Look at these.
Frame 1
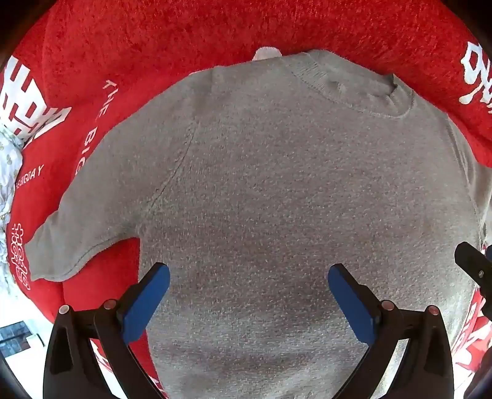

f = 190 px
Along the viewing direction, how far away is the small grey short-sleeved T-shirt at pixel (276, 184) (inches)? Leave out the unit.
5

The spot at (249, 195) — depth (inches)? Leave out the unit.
5

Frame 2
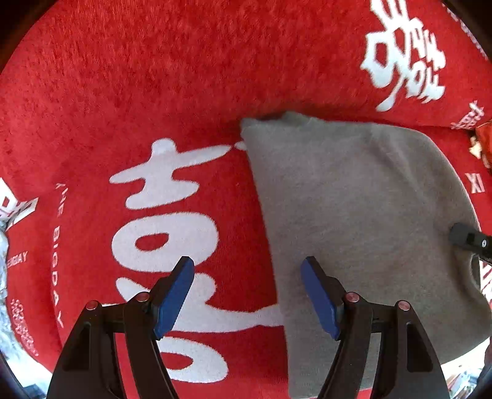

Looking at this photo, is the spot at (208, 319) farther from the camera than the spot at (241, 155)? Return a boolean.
False

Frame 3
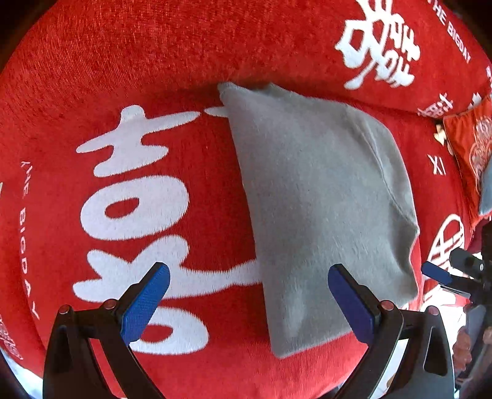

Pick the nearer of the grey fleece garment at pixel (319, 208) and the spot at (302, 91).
grey fleece garment at pixel (319, 208)

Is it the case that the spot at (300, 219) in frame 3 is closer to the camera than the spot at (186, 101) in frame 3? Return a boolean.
True

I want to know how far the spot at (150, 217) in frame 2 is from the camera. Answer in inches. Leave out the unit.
8

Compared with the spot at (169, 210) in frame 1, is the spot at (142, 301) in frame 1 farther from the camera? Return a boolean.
False

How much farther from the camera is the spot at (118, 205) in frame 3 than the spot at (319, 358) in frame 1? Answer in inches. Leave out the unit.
3

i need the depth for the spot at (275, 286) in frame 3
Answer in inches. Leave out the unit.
6

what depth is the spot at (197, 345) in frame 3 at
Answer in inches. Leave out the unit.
7

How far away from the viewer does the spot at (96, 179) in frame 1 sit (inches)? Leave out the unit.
6

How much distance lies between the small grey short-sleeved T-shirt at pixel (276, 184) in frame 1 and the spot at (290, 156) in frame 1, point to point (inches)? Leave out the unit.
1

